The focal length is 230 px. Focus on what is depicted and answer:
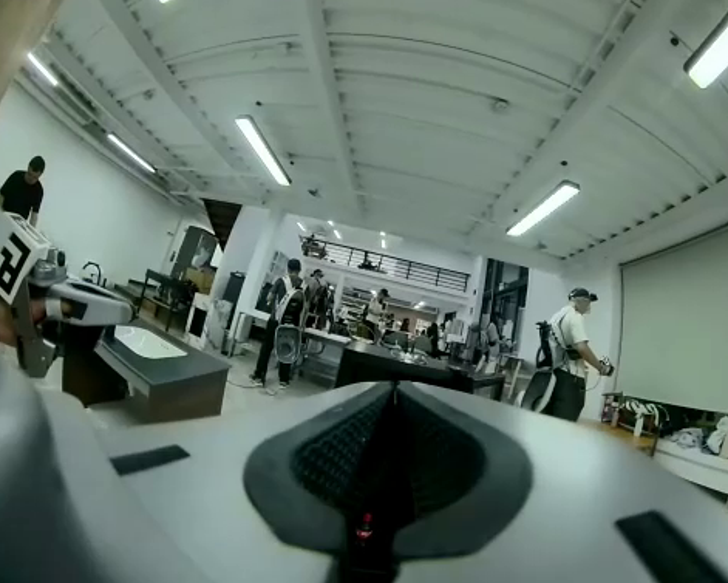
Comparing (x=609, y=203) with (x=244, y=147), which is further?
(x=244, y=147)

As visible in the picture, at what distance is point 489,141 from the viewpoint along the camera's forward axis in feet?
5.227

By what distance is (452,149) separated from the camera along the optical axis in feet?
6.047

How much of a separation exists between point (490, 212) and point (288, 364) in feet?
10.232

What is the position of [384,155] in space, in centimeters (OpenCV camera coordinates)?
(17.9, -143.9, 221.9)

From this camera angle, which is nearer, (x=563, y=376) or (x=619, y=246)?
(x=563, y=376)

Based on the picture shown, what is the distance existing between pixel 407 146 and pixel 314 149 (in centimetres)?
109.6

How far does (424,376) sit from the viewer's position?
26.20 inches

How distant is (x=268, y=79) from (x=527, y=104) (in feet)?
7.057

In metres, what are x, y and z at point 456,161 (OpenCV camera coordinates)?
(0.894, -1.298, 1.978)

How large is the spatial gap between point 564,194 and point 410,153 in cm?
151.8

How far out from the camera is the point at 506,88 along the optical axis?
1076mm

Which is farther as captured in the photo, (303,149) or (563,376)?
(303,149)

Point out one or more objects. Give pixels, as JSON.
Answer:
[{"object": "dark fridge", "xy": [404, 367]}]

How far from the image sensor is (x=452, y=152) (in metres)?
1.882

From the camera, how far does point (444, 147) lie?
185.2cm

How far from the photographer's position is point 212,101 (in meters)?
1.884

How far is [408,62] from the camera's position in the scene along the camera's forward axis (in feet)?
3.780
